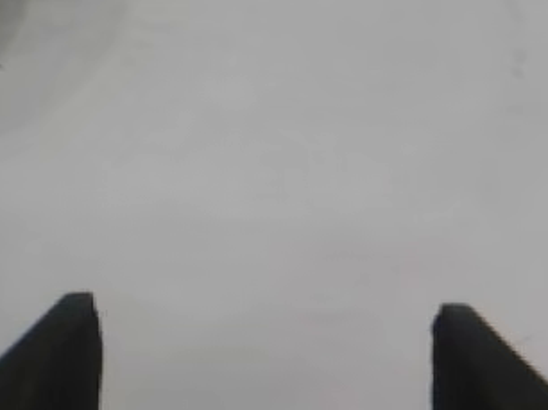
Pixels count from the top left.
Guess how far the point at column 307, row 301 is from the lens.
35.7cm
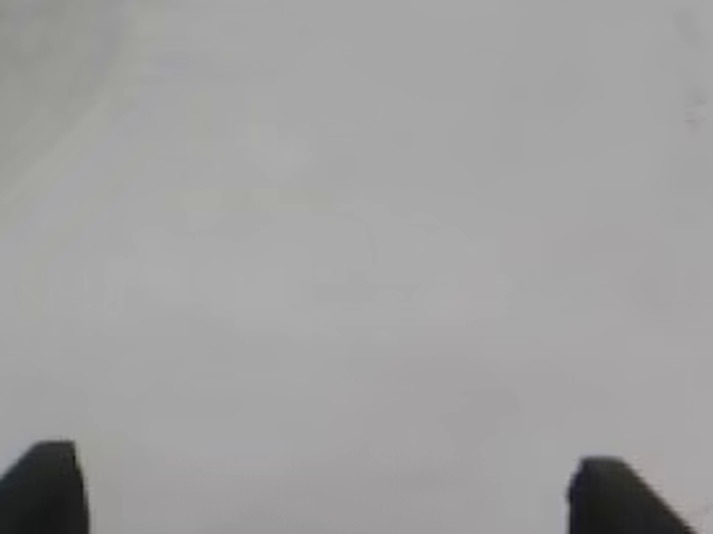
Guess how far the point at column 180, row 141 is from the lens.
41.7cm
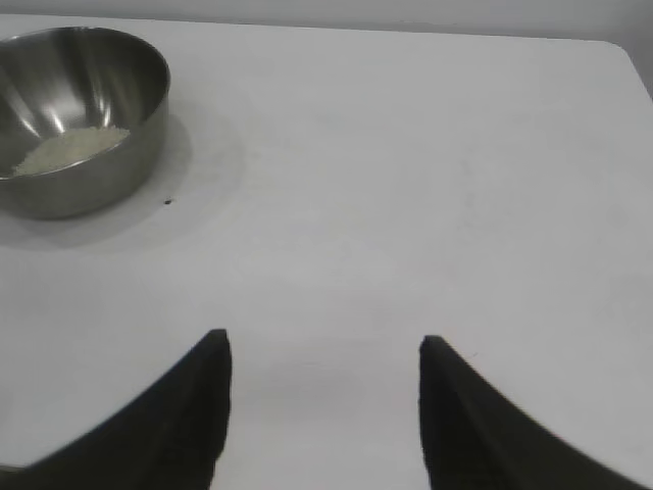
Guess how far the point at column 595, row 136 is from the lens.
47.5cm
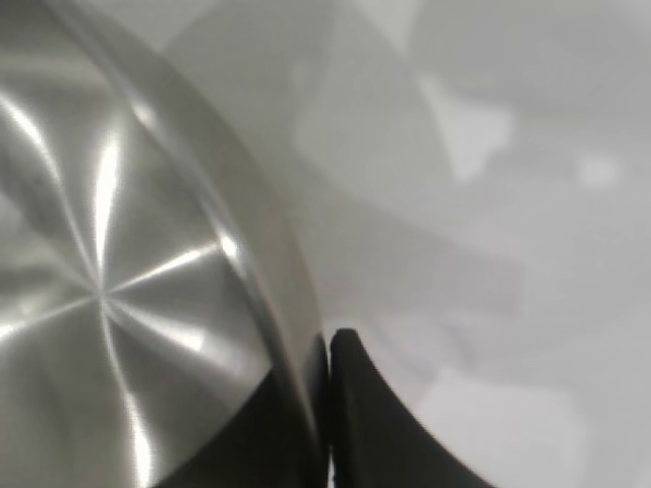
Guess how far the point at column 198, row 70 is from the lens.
23.6cm
